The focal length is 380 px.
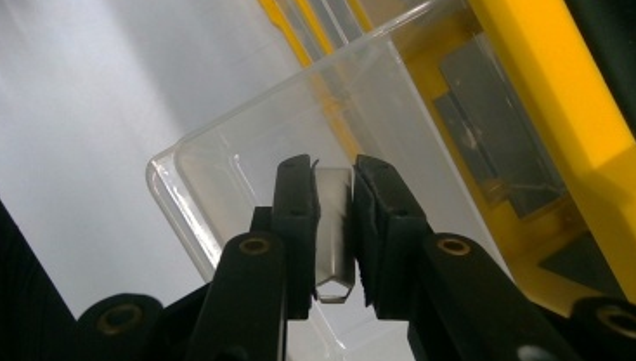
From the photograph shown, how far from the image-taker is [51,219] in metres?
0.373

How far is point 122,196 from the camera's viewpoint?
38.0cm

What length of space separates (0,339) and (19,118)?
0.872 feet

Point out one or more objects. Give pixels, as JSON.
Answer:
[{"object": "clear drawer", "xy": [222, 170]}]

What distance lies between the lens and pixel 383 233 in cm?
8.0

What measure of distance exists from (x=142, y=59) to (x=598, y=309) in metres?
0.412

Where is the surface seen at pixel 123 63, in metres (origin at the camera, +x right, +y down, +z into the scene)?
(-0.199, -0.120, 0.374)

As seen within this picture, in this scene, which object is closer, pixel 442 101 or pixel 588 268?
pixel 588 268

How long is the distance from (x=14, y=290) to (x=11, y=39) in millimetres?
292

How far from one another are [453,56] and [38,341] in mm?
549

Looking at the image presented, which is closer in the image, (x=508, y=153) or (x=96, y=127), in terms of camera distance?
(x=508, y=153)

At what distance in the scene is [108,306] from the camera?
59 millimetres

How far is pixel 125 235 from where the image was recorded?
1.253 feet

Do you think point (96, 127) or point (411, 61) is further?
point (96, 127)

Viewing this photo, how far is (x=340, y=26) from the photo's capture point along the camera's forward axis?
19.9 centimetres

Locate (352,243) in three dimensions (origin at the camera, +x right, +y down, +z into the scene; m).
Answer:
(0.009, 0.016, 0.096)

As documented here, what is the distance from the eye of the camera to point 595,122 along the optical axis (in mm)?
96

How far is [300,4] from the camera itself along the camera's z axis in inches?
10.88
